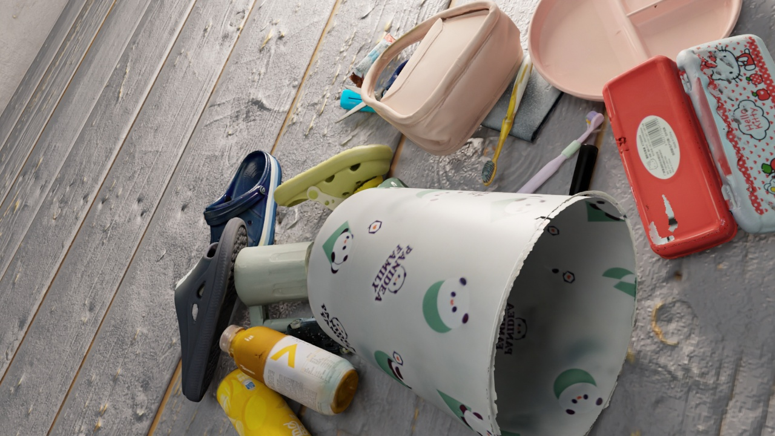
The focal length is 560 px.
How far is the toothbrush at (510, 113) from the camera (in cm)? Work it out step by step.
Opposite edges: (529, 56), (484, 184)
Physical size across the view ≈ 16.8 cm
Size in pixels = sqrt((529 - 484)^2 + (184 - 56)^2) = 136 px
Depth = focal length * physical size / size in pixels = 560 * 16.8 / 136 = 69.2 cm
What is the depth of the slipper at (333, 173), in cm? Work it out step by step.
Opposite edges: (279, 205), (390, 147)
Physical size across the view ≈ 18.1 cm
Size in pixels = sqrt((390 - 279)^2 + (205 - 147)^2) = 125 px
Depth = focal length * physical size / size in pixels = 560 * 18.1 / 125 = 81.1 cm
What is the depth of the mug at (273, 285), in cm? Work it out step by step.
Opposite edges: (278, 244), (279, 331)
Physical size across the view ≈ 12.0 cm
Size in pixels = sqrt((279 - 278)^2 + (331 - 244)^2) = 87 px
Depth = focal length * physical size / size in pixels = 560 * 12.0 / 87 = 77.2 cm
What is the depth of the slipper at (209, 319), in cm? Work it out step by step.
Opposite edges: (237, 217), (184, 394)
Physical size across the view ≈ 26.1 cm
Size in pixels = sqrt((237 - 184)^2 + (394 - 217)^2) = 185 px
Depth = focal length * physical size / size in pixels = 560 * 26.1 / 185 = 79.0 cm
